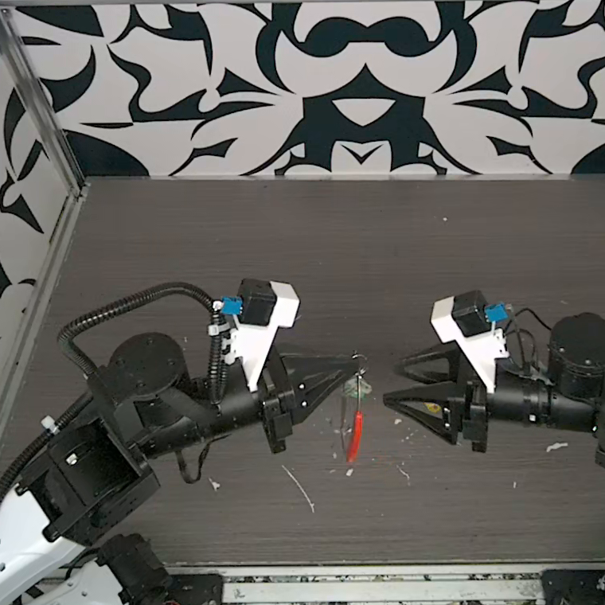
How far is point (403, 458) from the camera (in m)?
0.874
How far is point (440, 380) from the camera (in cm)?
63.0
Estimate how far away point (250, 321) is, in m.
0.506
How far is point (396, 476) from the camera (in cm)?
85.9
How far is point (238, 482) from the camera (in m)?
0.855
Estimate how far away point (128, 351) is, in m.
0.469
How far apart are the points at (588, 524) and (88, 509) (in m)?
0.665
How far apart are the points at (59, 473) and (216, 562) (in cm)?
39.5
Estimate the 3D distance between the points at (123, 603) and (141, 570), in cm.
3.7
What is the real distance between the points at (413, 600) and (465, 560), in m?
0.085
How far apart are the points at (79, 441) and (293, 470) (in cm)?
43.3
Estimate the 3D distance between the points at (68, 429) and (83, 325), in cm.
16.6
